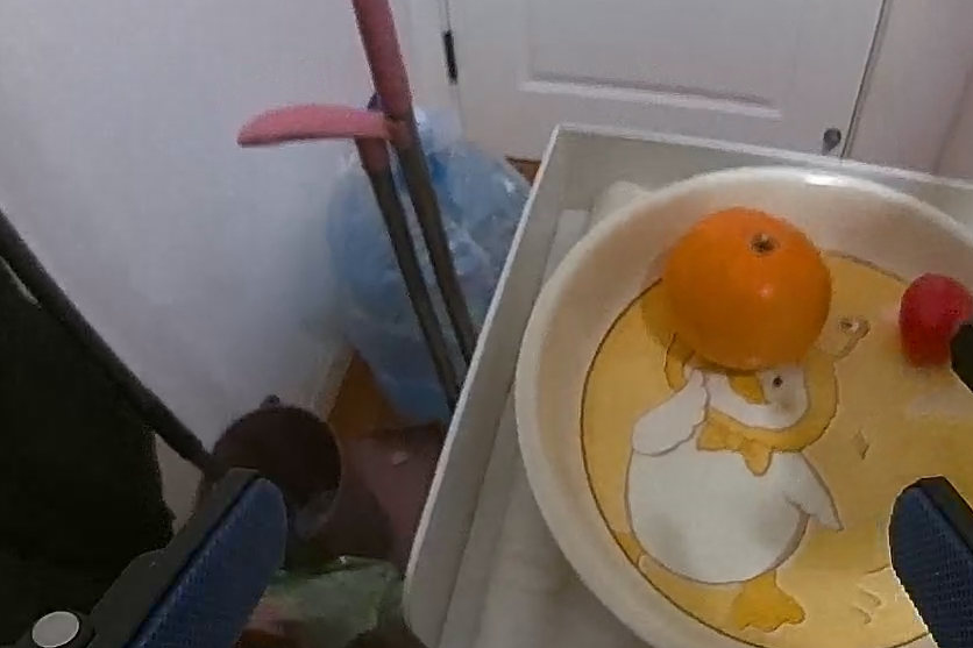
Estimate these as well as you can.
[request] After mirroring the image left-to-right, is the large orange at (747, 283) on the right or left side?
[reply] Left.
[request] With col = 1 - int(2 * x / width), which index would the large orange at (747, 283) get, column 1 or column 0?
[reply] Column 0.
